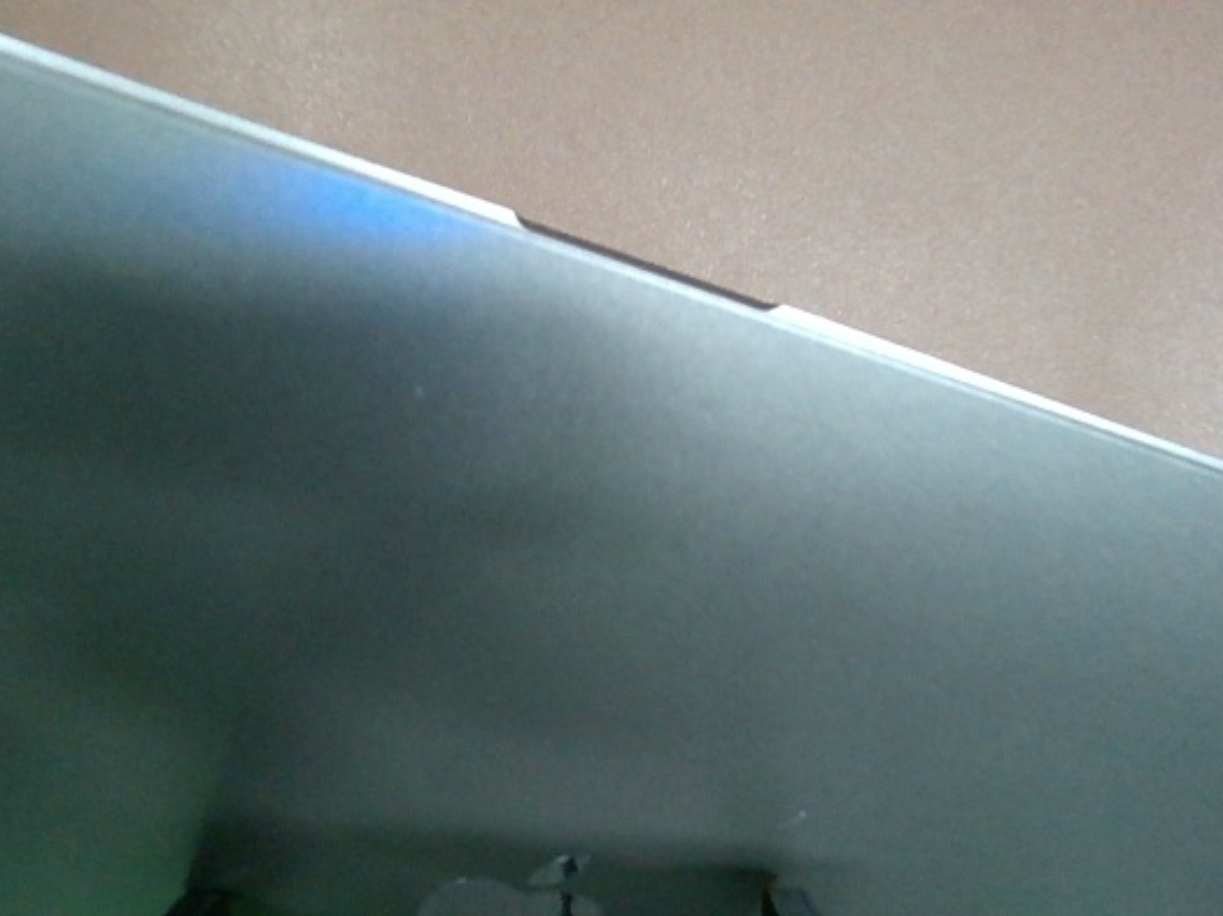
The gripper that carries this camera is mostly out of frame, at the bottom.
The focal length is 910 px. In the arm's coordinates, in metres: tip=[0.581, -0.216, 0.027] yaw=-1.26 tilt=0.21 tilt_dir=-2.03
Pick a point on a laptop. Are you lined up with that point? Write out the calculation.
Laptop: pixel (550, 607)
Where the gripper would land: (500, 910)
Error right in the image ~ 0.008 m
Error up in the image ~ 0.063 m
Image right, in the arm's axes = (cos(yaw), sin(yaw)) = (cos(-1.26), sin(-1.26)) = (0.306, -0.952)
Image up, in the arm's axes = (-sin(yaw), cos(yaw)) = (0.952, 0.306)
Move = error right * image right + error up * image up = 0.008 * (0.306, -0.952) + 0.063 * (0.952, 0.306) = (0.062, 0.012) m
Target = tip + move = (0.581, -0.216) + (0.062, 0.012) = (0.643, -0.204) m
Length of the move = sqrt(0.062**2 + 0.012**2) = 0.063 m
Lined up (within 0.02 m)? 0.063 >= 0.02, so no
